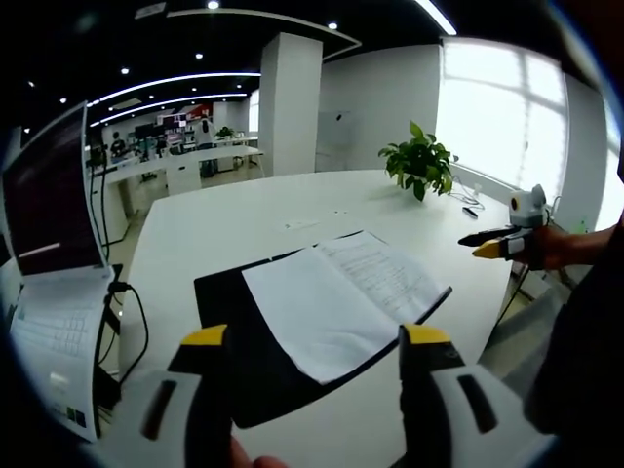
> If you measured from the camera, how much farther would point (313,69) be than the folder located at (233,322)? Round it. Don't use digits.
two hundred three centimetres
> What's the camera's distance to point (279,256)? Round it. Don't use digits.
forty-eight centimetres
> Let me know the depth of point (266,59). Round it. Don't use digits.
two hundred twenty-five centimetres
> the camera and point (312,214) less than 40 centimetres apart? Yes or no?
no
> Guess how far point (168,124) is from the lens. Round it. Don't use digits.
three hundred thirty-two centimetres
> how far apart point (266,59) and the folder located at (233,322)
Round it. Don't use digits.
three hundred forty-eight centimetres
